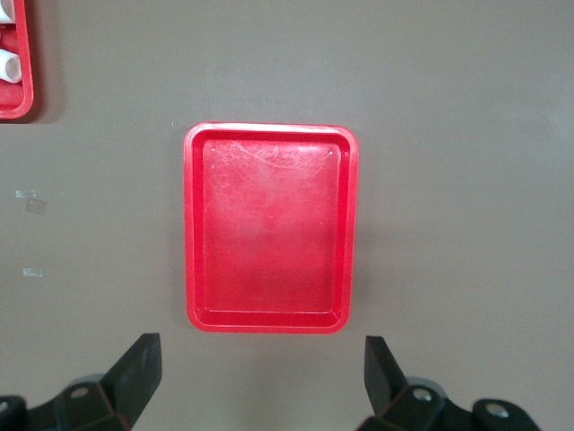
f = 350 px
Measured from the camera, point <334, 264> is 578 millimeters away.
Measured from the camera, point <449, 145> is 555 millimeters away.
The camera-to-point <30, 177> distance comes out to 553 millimeters.
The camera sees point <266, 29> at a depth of 526 millimeters.
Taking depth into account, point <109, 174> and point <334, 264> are 393 millimeters apart.
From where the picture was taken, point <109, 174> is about 554 millimeters away.
